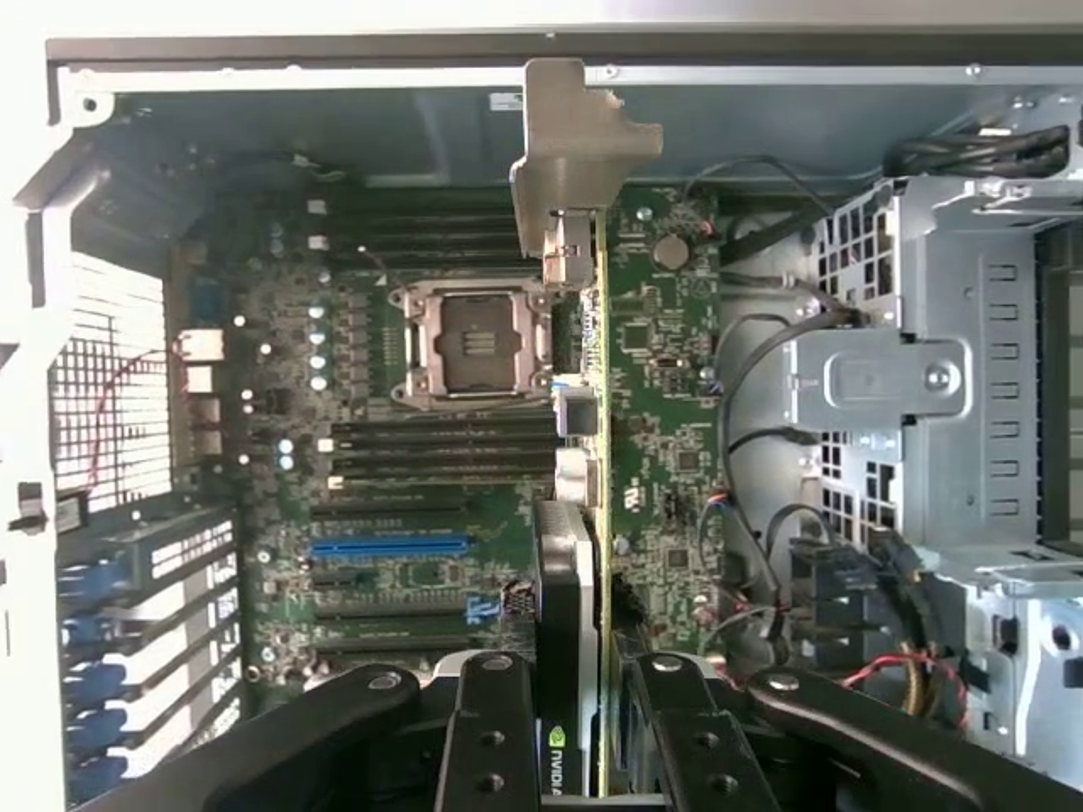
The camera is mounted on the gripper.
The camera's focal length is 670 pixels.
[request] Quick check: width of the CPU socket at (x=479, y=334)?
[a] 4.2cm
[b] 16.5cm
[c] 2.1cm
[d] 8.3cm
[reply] d
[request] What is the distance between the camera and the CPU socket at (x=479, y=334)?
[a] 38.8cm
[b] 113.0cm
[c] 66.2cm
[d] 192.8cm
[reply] a
